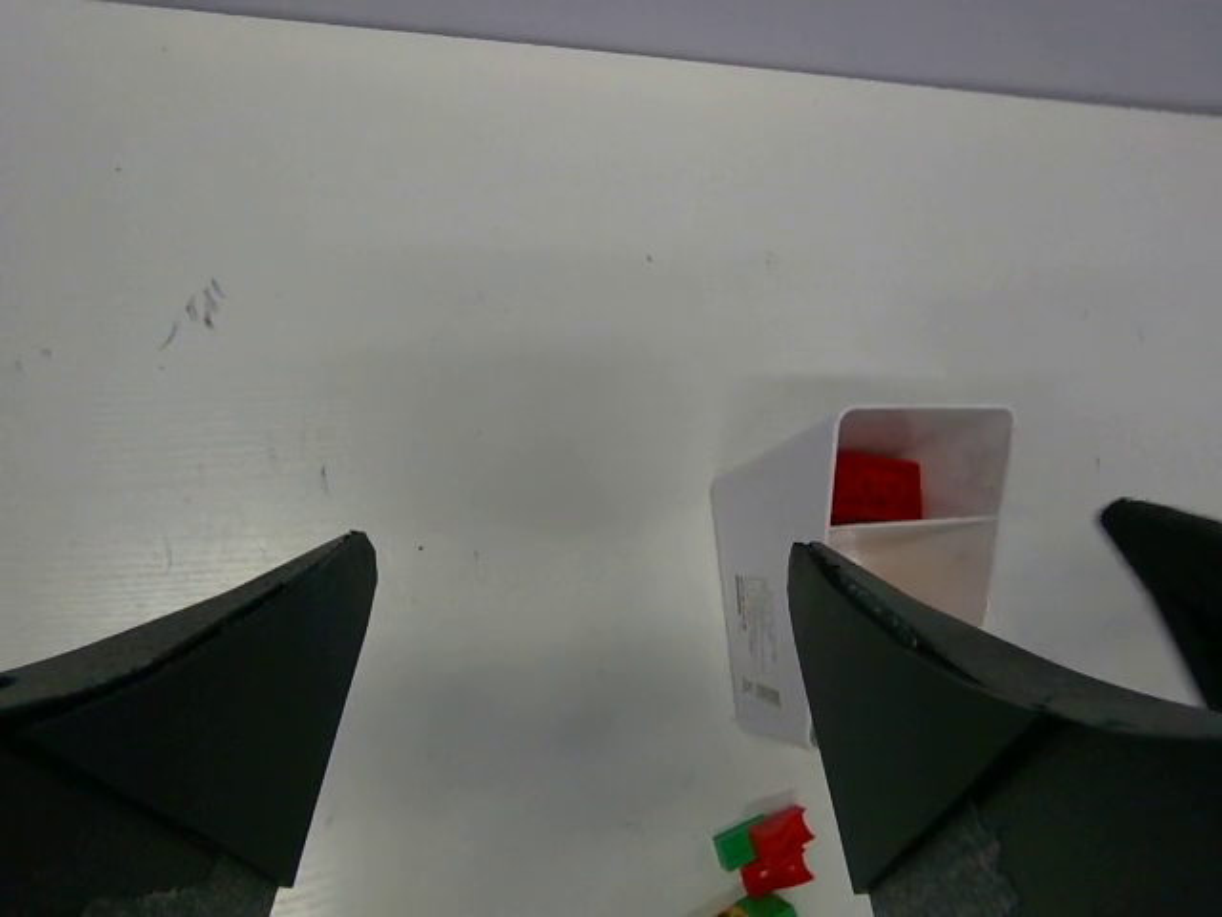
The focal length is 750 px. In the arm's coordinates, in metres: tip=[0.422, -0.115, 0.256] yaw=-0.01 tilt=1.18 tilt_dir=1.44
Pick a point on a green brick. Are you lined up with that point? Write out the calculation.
Green brick: pixel (732, 845)
Spot straight below the gripper: (461, 626)
Offset right in the image ~ 0.143 m
Offset up in the image ~ -0.106 m
Image right, in the arm's axes = (cos(yaw), sin(yaw)) = (cos(-0.01), sin(-0.01)) = (1.000, -0.010)
Image up, in the arm's axes = (-sin(yaw), cos(yaw)) = (0.010, 1.000)
Move = offset right * image right + offset up * image up = 0.143 * (1.000, -0.010) + (-0.106) * (0.010, 1.000) = (0.142, -0.107) m
Target = tip + move = (0.422, -0.115) + (0.142, -0.107) = (0.564, -0.222) m
Length of the move = sqrt(0.142**2 + (-0.107)**2) = 0.178 m
Lined up (within 0.02 m)? 0.178 >= 0.02, so no
